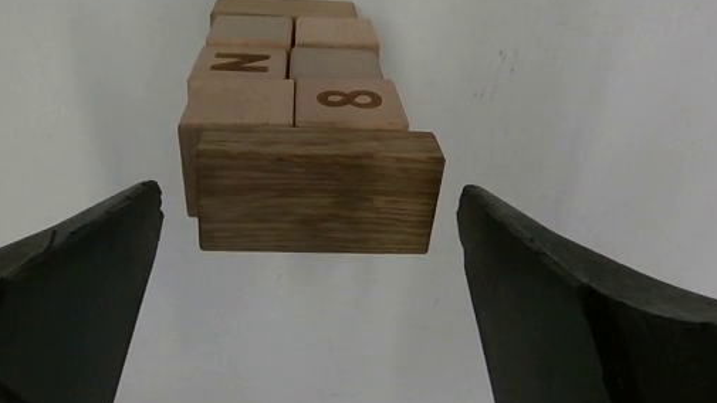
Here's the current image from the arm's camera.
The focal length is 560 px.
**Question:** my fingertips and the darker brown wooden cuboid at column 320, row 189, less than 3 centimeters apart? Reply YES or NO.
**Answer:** YES

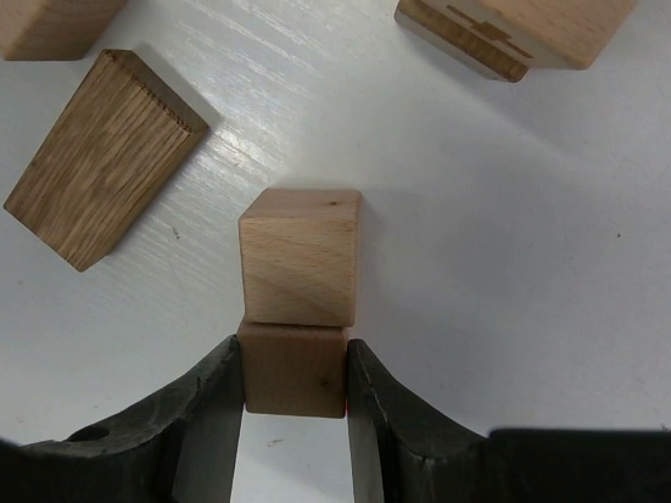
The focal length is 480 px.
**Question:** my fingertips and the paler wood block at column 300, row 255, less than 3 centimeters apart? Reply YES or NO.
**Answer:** NO

